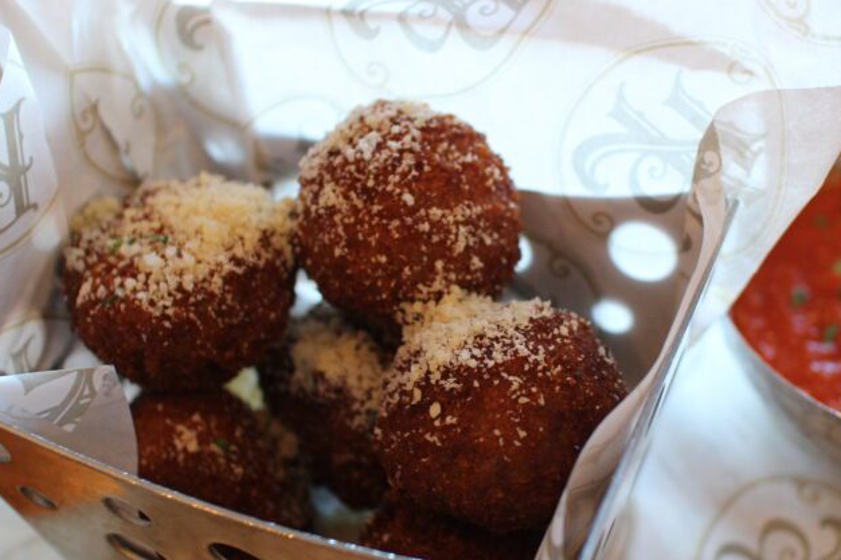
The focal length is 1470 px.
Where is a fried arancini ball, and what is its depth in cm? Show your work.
Pixel: (492, 407)
Opposite edges: (409, 498), (579, 320)
Size in pixels = √((579 − 409)² + (498 − 320)²) = 246 px
Physical size ≈ 3.7 cm
Depth = focal length × physical size ÷ size in pixels = 1470 × 3.7 ÷ 246 = 22.1 cm
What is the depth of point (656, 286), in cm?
25.1
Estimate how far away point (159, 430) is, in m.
0.236
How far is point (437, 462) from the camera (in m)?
0.219
